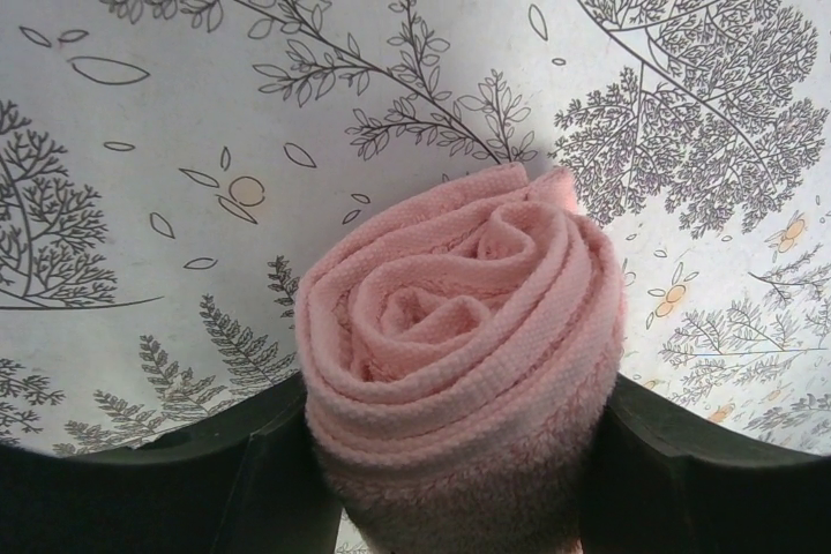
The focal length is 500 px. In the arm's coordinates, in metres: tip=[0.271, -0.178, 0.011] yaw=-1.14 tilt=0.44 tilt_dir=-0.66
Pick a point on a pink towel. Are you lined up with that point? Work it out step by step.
Pink towel: at (461, 300)
Where the gripper would land: (459, 347)
Error right in the image ≈ -0.009 m
Error up in the image ≈ 0.042 m
Image right, in the arm's axes = (cos(yaw), sin(yaw)) = (cos(-1.14), sin(-1.14)) = (0.418, -0.909)
Image up, in the arm's axes = (-sin(yaw), cos(yaw)) = (0.909, 0.418)
Move = error right × image right + error up × image up = -0.009 × (0.418, -0.909) + 0.042 × (0.909, 0.418) = (0.034, 0.026) m
Target = tip + move = (0.271, -0.178) + (0.034, 0.026) = (0.305, -0.152) m
Length of the move = √(0.034² + 0.026²) = 0.043 m
Lined up (within 0.02 m)? 0.043 ≥ 0.02, so no
